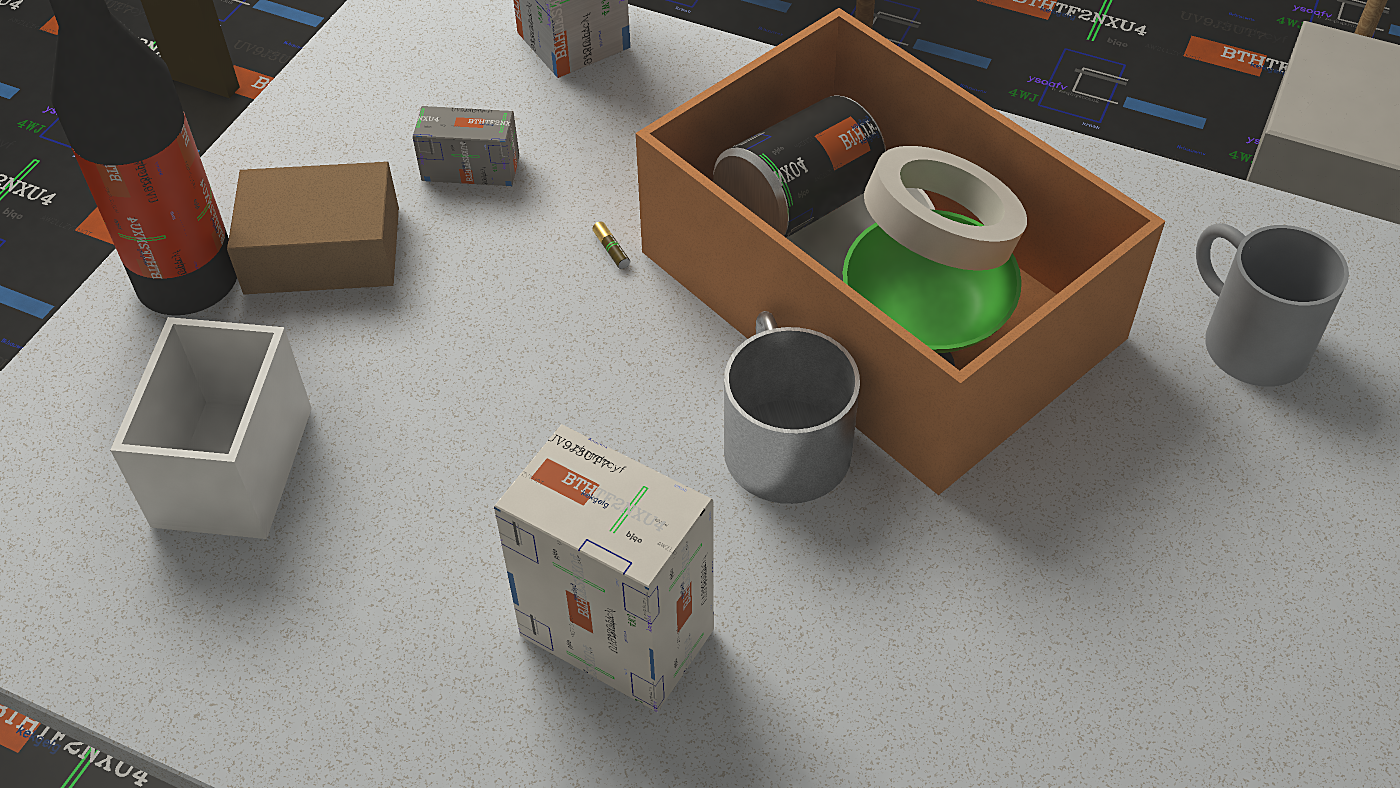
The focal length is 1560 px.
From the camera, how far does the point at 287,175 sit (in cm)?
115.8

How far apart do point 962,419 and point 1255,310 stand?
0.226 metres

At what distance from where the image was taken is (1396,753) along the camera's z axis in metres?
0.922

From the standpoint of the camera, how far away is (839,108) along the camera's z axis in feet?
3.649

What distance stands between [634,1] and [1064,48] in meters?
0.753

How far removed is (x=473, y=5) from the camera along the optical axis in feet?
4.453

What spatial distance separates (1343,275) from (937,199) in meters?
0.296

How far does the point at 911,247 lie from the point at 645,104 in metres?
0.343

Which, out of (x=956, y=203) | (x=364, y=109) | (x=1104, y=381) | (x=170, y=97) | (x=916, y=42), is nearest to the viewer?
(x=170, y=97)

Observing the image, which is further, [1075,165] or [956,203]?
[956,203]

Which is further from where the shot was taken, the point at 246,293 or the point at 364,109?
the point at 364,109

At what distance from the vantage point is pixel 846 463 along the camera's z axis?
103.6 cm

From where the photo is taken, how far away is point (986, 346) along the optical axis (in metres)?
1.112

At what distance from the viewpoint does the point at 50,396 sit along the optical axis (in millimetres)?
1096

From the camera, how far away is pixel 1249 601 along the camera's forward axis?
3.233 ft

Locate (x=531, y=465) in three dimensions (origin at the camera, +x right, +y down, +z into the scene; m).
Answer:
(-0.094, 0.040, 0.876)

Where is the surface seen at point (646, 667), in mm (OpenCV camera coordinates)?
(-31, 158, 903)
